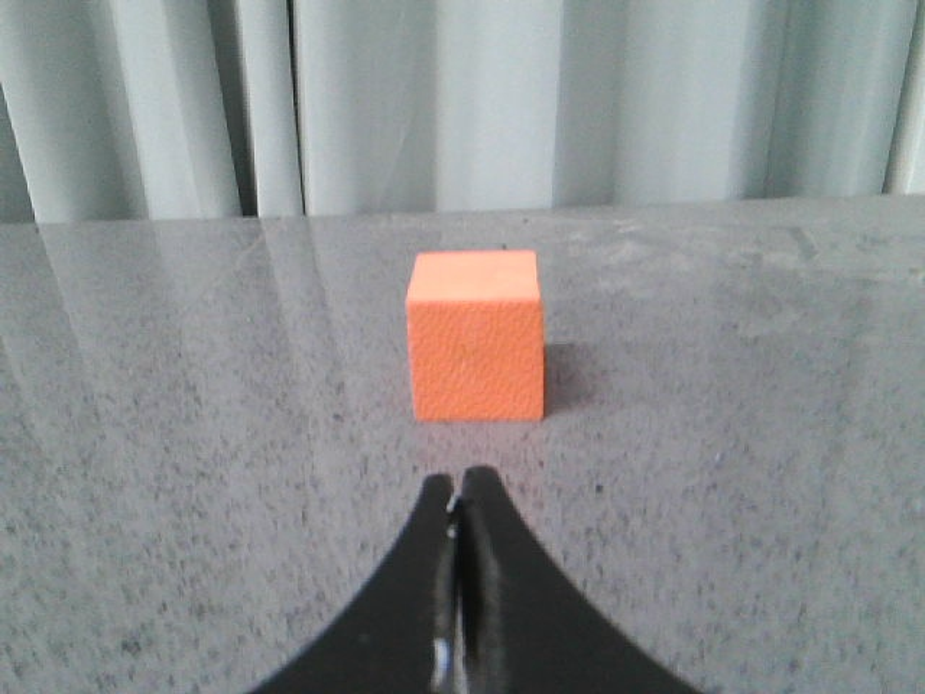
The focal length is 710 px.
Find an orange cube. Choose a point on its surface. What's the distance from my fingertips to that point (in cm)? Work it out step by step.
Where the fingertips would meet: pixel (475, 525), depth ~ 11.7 cm
Orange cube: pixel (473, 304), depth ~ 30.2 cm
Ahead = object depth - fingertip depth = 30.2 - 11.7 = 18.5 cm
Right of the fingertips ~ 0.4 cm
Down from the fingertips ~ -4.3 cm
Straight-line distance = sqrt(ahead**2 + right**2 + down**2) = sqrt(18.5**2 + 0.4**2 + (-4.3)**2) = 19.0 cm
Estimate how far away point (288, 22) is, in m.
0.600
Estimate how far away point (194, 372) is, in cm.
38.4
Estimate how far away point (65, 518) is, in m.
0.276
